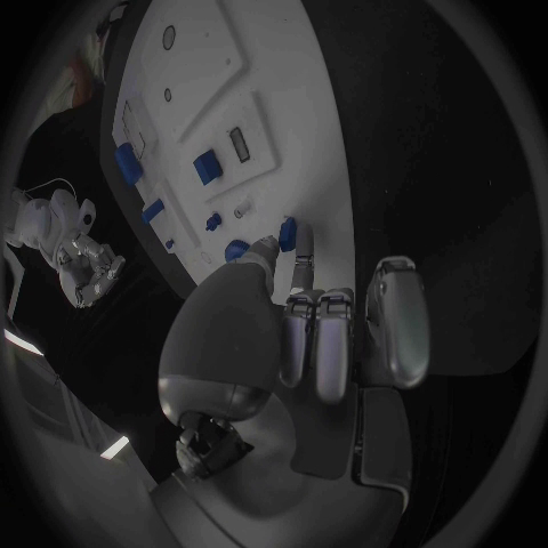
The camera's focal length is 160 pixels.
How much more remote from the camera is point x=264, y=228 than point x=369, y=187? Measure in cm. Number only. Answer: 6.7
Can you tell if point x=185, y=248 is more than 10 centimetres away from the camera? (Y/N) Answer: Y
Kindly provide the distance between point x=185, y=248 and point x=369, y=187. Measure in cm. Number only. Answer: 29.2
Distance to point x=218, y=217 exceeds distance to point x=301, y=203 by how much? Measure in cm. Number only. Answer: 5.4
Distance of point x=295, y=191 from the lens? Measure in cm. Number only. Answer: 12.6
how far is it point x=295, y=191 to point x=218, y=217
Measure in cm. Number only. Answer: 10.8
